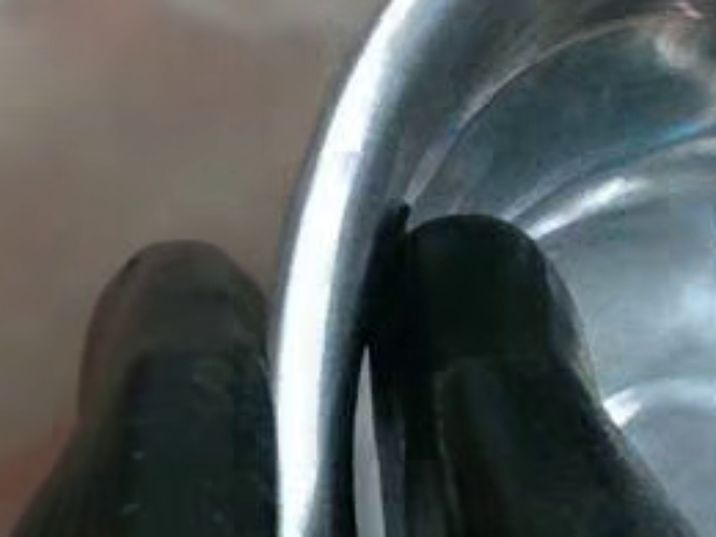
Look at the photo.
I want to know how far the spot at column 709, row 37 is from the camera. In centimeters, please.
Approximately 13.1 centimetres
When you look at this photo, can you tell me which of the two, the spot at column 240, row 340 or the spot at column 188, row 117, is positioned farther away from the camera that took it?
The spot at column 188, row 117
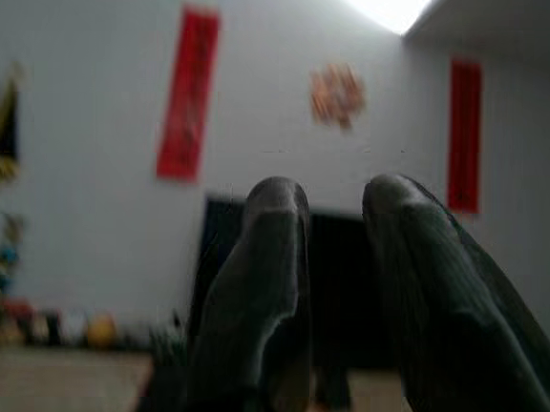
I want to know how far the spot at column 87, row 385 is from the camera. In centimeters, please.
Approximately 91.9 centimetres
